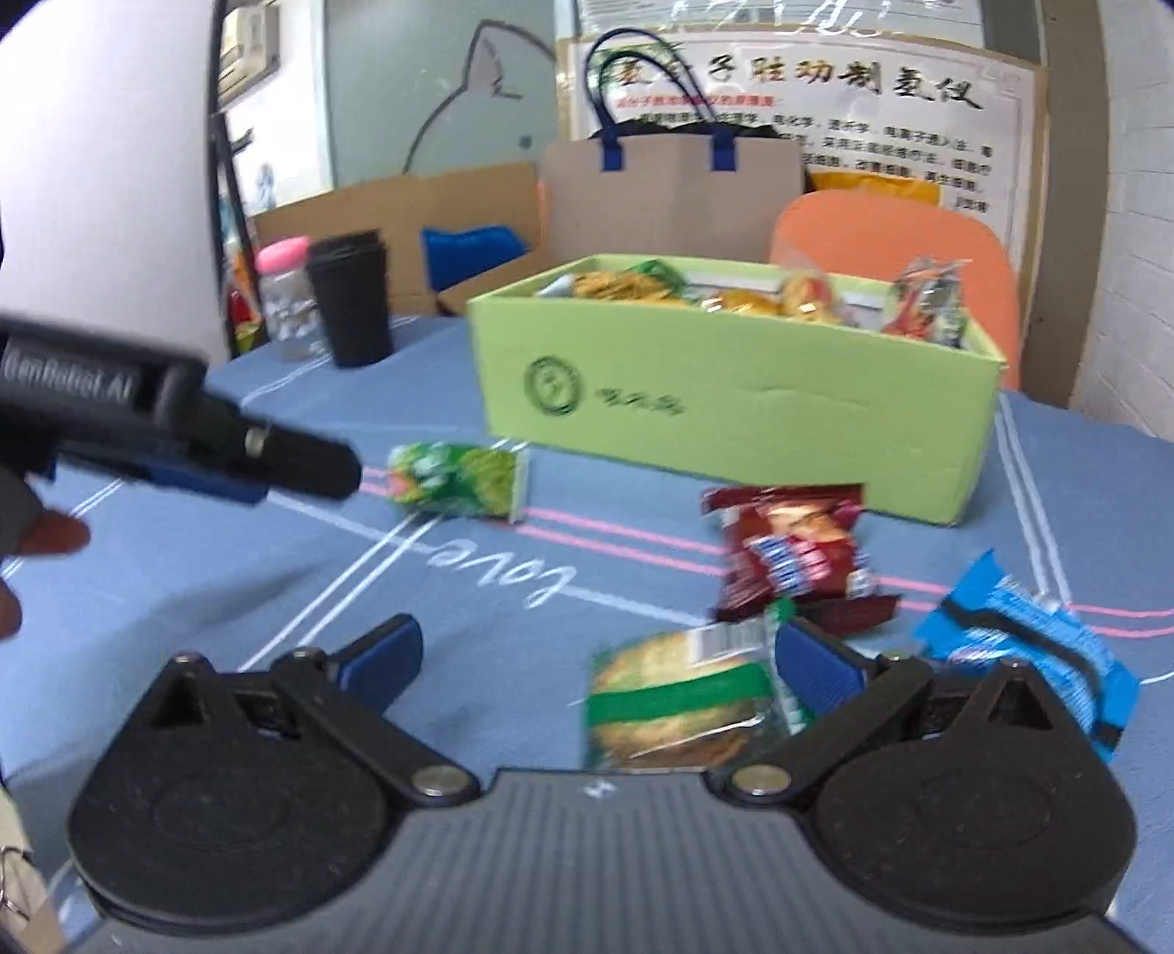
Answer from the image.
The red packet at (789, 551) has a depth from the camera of 19.2 centimeters.
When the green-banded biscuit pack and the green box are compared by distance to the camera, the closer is the green-banded biscuit pack.
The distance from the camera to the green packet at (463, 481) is 25.6 centimeters.
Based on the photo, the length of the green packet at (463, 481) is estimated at 7.2 centimeters.
